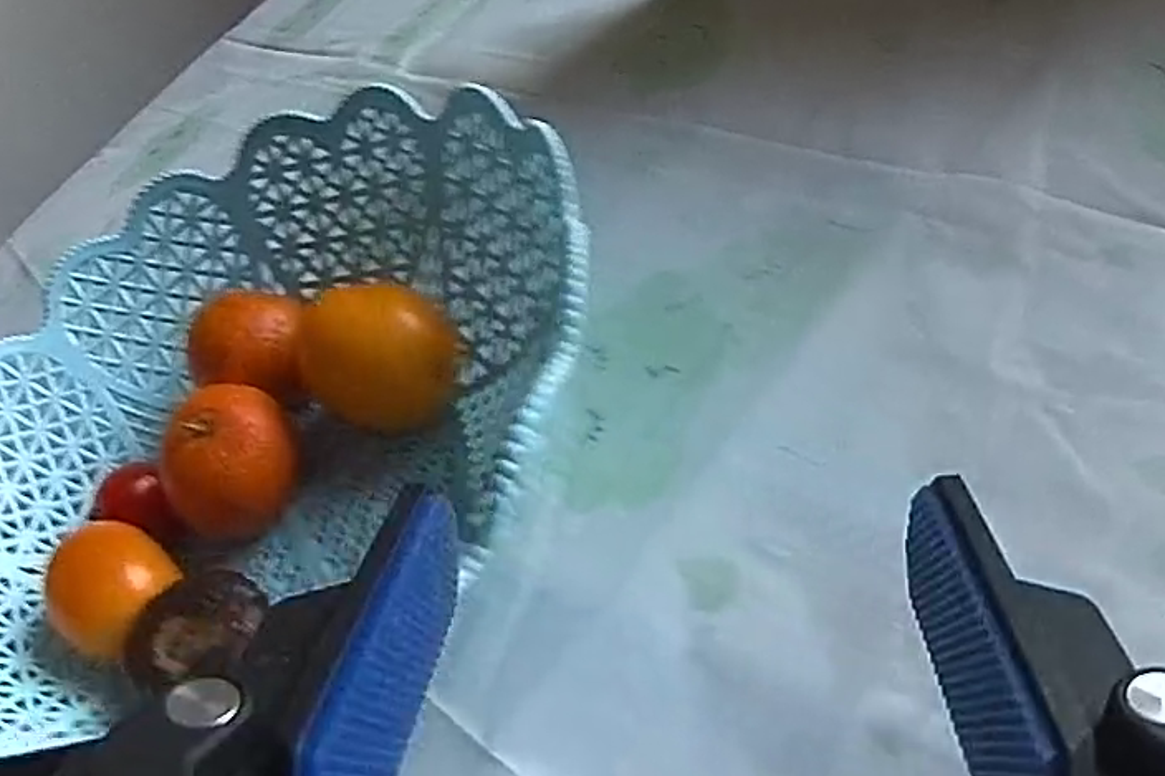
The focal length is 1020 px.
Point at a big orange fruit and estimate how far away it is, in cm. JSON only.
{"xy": [374, 354], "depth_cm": 23.7}
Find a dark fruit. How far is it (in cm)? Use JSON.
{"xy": [199, 624], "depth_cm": 19.4}
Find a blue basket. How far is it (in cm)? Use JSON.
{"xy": [457, 205], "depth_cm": 26.7}
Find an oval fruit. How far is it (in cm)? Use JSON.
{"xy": [108, 571], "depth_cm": 20.7}
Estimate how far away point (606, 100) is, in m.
0.342
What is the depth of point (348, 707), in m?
0.078
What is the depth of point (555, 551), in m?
0.213
